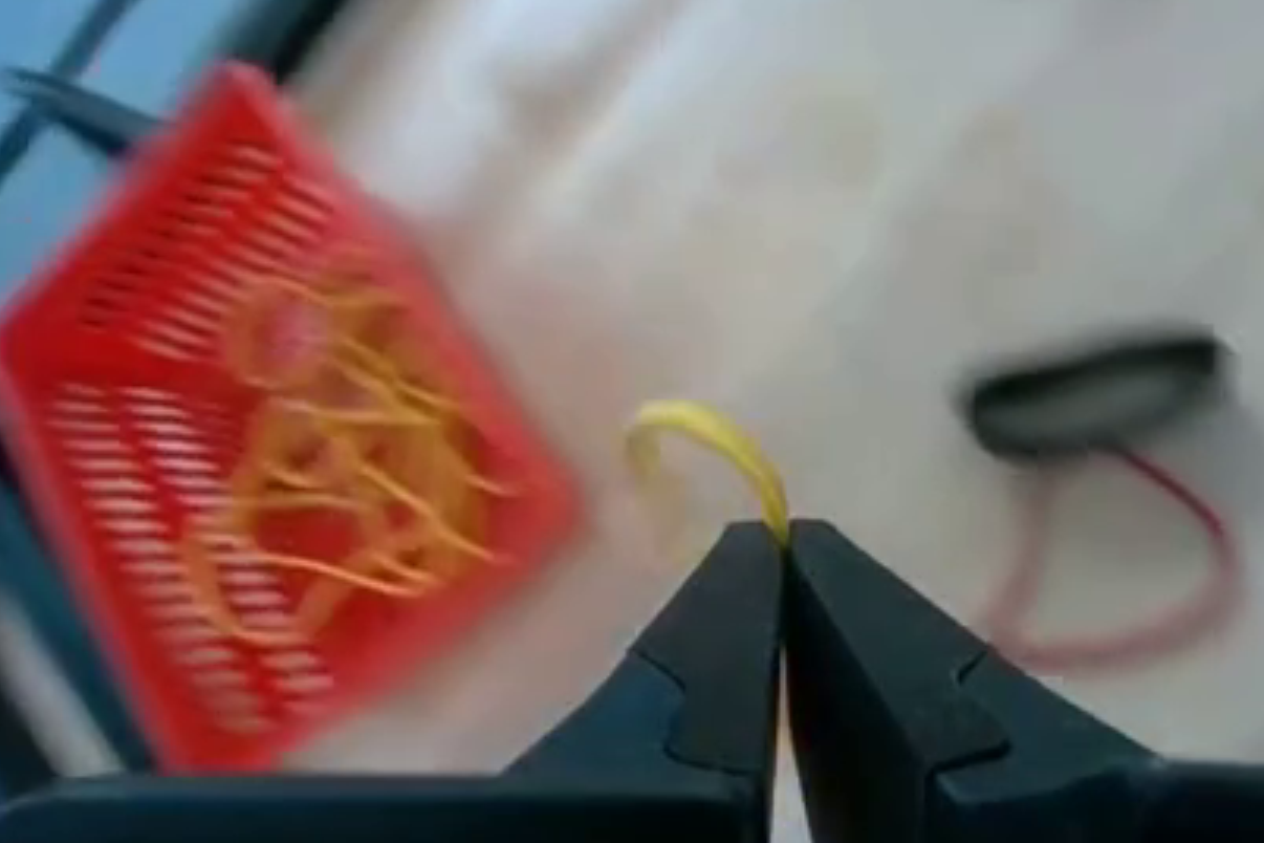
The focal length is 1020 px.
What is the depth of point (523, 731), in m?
0.267
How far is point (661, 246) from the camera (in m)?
0.276
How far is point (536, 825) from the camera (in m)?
0.034
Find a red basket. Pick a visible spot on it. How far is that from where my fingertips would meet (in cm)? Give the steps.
Where the fingertips would meet: at (786, 573), depth ~ 11.0 cm
Red basket: at (124, 401), depth ~ 30.0 cm
Forward = object depth - fingertip depth = 30.0 - 11.0 = 19.0 cm
Right of the fingertips ~ -17.8 cm
Down from the fingertips ~ -1.7 cm
Straight-line distance = sqrt(forward**2 + right**2 + down**2) = sqrt(19.0**2 + (-17.8)**2 + (-1.7)**2) = 26.1 cm
